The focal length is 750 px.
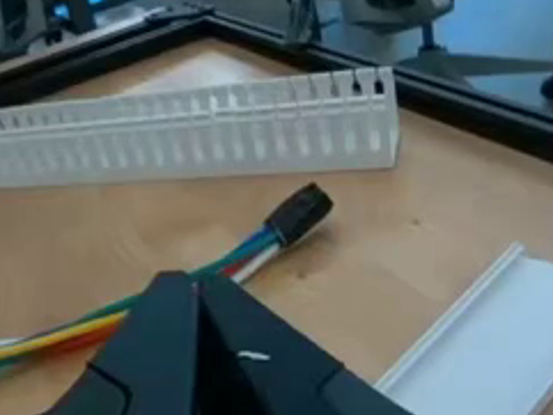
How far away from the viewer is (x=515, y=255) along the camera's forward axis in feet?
1.279

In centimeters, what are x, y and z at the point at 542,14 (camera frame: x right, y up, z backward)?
(99.1, 74.4, -313.0)

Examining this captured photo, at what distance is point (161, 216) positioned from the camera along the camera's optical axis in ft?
1.531

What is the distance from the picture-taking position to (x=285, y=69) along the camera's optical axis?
0.688 meters

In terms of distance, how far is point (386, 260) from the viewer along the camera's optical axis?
1.329ft

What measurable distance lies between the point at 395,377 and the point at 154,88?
470mm

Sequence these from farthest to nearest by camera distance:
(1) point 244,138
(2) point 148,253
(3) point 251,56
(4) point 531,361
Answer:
(3) point 251,56 > (1) point 244,138 > (2) point 148,253 > (4) point 531,361

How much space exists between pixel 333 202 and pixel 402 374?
0.152 metres

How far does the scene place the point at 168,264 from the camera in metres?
0.421

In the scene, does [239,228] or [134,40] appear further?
[134,40]

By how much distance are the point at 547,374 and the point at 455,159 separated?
0.190 metres

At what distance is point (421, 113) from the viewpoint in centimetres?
55.0

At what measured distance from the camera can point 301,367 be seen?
0.252 feet

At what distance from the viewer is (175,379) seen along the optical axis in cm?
7.3

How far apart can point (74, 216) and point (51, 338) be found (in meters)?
0.135

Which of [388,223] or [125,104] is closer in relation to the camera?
[388,223]

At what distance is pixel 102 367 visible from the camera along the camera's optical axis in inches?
2.89

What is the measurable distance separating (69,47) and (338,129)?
46.6 centimetres

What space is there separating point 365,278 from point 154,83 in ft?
1.348

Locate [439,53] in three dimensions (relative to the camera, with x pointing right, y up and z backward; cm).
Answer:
(51.6, 50.9, -262.4)

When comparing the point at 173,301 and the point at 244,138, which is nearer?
the point at 173,301

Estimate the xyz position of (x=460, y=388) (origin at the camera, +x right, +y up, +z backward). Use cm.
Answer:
(6.9, -7.1, -31.8)

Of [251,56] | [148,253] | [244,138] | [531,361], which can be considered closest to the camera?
[531,361]
